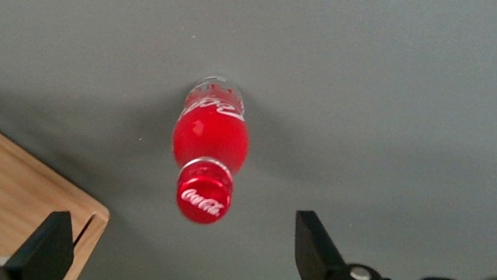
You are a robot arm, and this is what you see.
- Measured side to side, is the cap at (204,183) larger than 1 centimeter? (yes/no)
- yes
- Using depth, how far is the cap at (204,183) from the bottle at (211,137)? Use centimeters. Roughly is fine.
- They're about 5 centimeters apart.
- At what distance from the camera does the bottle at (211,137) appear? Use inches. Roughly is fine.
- Approximately 9 inches.
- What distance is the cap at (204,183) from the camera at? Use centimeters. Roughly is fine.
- Roughly 18 centimeters from the viewpoint.
